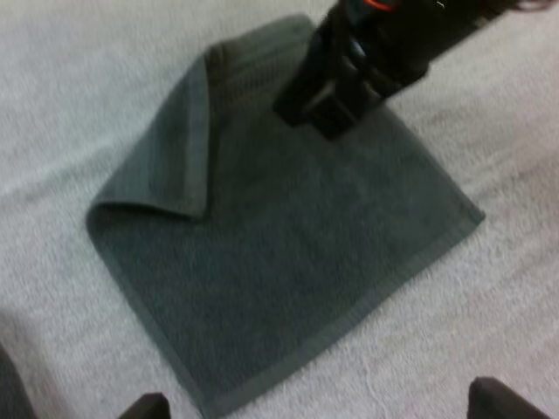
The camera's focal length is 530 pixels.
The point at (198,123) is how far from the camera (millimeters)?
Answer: 382
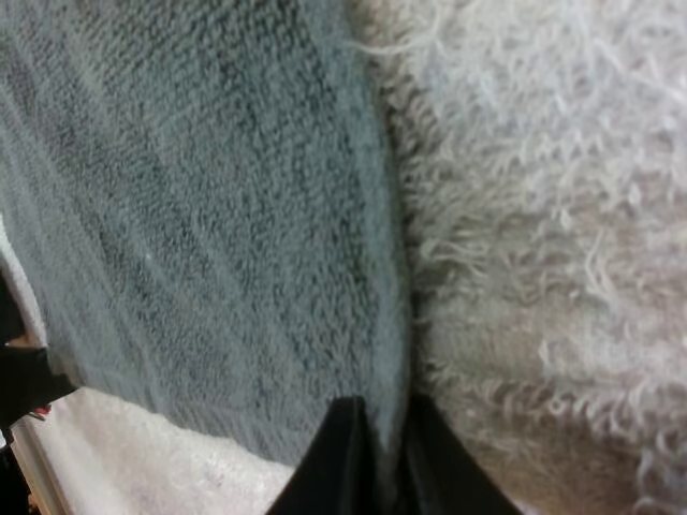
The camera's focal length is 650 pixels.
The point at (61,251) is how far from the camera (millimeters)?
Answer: 251
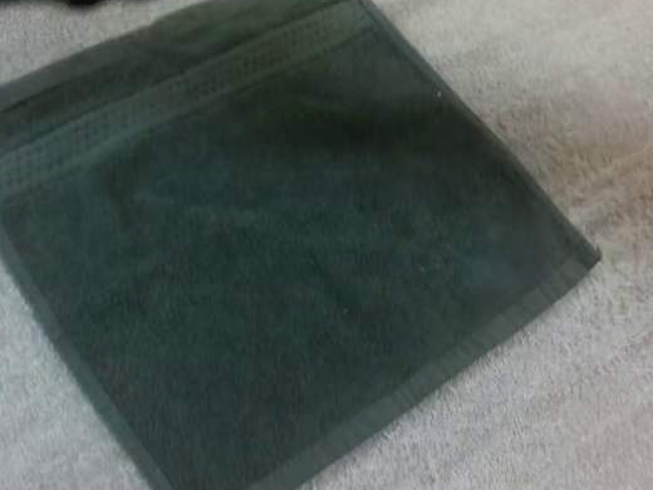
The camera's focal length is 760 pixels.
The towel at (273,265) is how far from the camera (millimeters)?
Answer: 353
